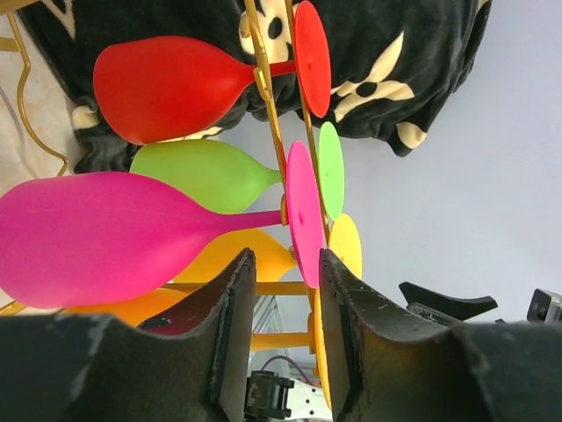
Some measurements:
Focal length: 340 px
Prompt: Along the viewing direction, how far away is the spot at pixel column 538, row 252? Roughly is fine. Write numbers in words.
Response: sixty-seven centimetres

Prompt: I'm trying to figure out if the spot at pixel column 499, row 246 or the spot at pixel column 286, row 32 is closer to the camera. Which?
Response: the spot at pixel column 286, row 32

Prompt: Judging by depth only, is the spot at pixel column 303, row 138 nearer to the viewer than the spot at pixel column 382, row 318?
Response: nope

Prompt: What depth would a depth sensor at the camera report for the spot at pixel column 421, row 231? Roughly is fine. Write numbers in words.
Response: seventy-three centimetres

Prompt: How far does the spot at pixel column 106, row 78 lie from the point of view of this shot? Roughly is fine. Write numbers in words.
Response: twenty-six centimetres

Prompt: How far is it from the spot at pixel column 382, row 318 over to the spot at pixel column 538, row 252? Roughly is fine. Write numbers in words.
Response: seventy-seven centimetres

